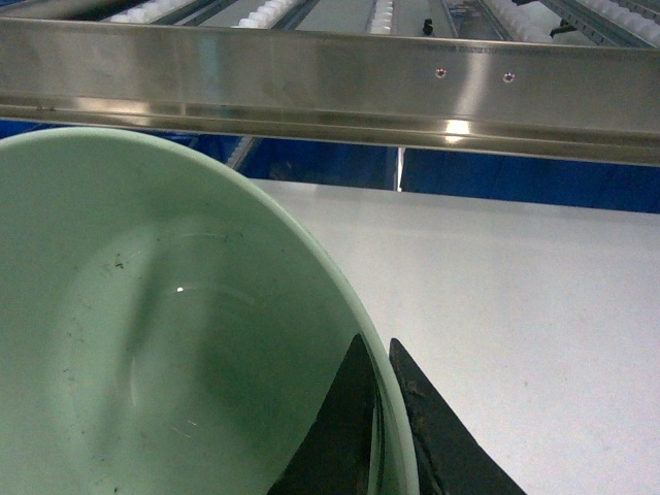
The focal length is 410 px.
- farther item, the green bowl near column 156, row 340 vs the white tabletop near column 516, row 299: white tabletop
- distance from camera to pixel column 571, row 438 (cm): 31.1
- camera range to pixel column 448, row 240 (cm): 44.7
